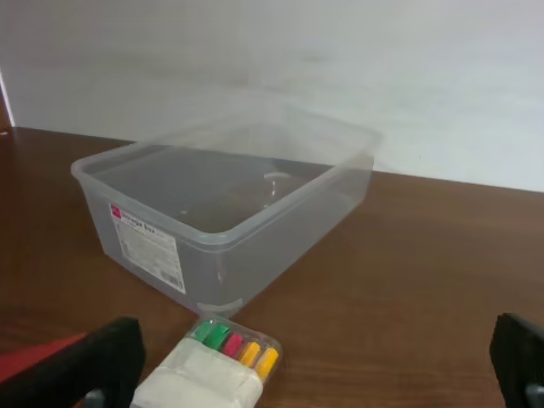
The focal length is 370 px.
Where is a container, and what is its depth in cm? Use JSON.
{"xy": [218, 197], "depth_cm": 49.3}
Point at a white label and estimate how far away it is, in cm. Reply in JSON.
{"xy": [146, 243], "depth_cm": 29.3}
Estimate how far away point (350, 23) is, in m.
0.532
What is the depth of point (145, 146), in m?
0.380
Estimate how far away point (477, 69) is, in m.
0.548
